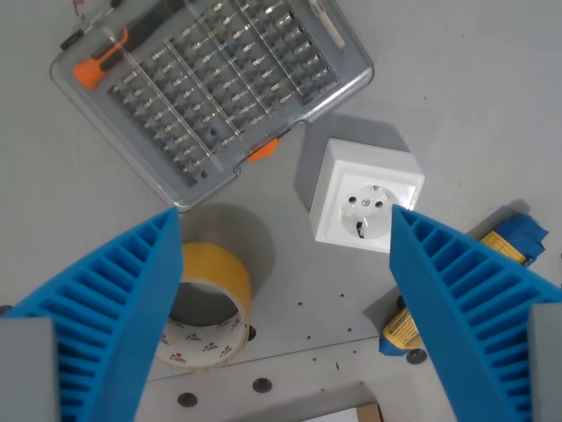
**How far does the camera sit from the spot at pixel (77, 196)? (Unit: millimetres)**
397 mm

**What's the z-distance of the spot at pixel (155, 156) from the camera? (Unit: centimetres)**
37 cm

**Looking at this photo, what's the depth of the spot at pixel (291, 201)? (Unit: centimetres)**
40 cm

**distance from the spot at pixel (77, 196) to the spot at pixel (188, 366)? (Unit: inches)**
6 in

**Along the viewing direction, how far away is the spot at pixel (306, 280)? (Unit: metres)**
0.44 m

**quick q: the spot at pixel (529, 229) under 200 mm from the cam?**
no

